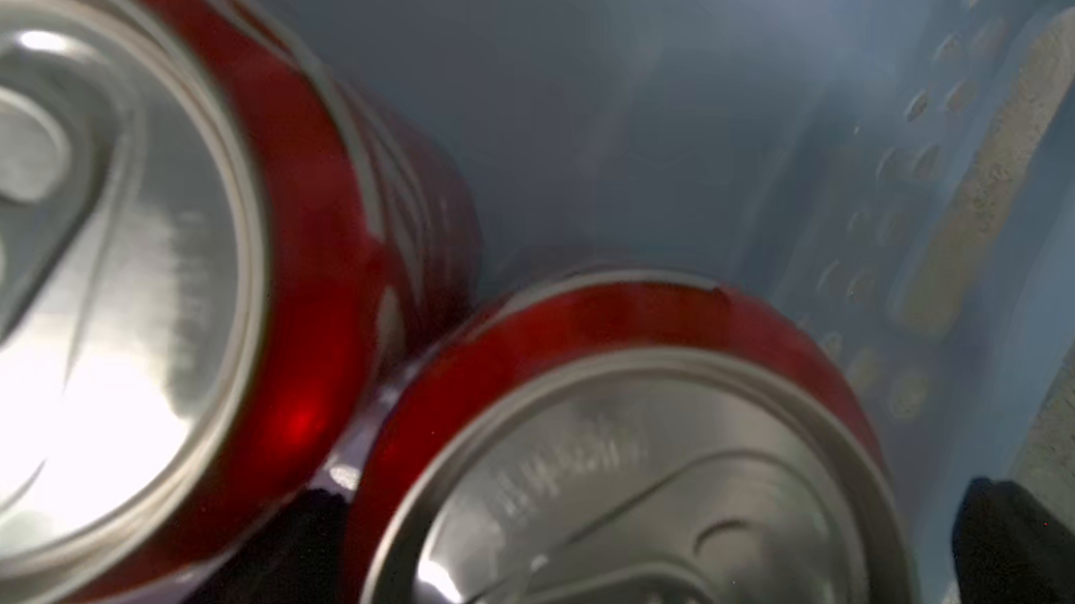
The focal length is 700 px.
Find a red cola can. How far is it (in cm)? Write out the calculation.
Location: (626, 580)
Endpoints: (345, 562), (909, 562)
Apparent size = 909 - 345 = 564 px
True size ≈ 6.5 cm
Distance from the camera = focal length × true size / apparent size = 700 × 6.5 / 564 = 8.1 cm
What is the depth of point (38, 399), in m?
0.067
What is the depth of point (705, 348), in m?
0.079
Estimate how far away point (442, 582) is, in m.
0.075
